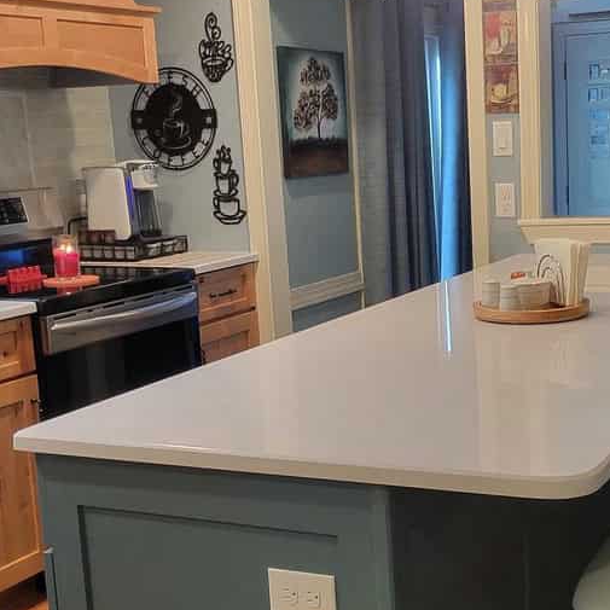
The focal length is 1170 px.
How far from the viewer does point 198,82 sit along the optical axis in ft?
15.2

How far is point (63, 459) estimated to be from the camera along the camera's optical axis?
6.20 feet

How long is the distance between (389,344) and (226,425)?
716 millimetres

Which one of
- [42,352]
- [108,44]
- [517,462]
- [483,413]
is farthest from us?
[108,44]

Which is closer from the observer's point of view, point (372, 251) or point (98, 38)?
point (98, 38)

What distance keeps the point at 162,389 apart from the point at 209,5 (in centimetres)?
273

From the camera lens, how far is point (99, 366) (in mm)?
3785

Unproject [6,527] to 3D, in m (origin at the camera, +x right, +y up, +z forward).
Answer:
(-0.86, -0.65, 3.44)

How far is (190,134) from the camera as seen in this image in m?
4.68

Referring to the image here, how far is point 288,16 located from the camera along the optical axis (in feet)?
16.8

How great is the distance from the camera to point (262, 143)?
4.56 m

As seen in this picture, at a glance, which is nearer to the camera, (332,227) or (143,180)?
(143,180)

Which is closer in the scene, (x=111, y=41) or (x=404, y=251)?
(x=111, y=41)

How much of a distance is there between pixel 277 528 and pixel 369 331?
3.38 ft

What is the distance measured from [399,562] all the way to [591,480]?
318 mm

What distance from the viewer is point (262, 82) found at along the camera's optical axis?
4548mm

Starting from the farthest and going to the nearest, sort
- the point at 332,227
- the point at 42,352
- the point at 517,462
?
the point at 332,227 > the point at 42,352 > the point at 517,462

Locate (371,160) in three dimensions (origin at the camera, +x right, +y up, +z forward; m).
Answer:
(0.32, 0.70, 5.67)

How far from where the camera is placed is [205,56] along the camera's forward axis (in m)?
4.61

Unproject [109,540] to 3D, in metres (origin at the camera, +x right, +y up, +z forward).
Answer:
(-0.31, -0.38, 1.88)

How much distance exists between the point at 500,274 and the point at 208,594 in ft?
6.17

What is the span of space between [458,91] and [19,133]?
2.82 metres

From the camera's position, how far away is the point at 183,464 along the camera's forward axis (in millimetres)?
1726
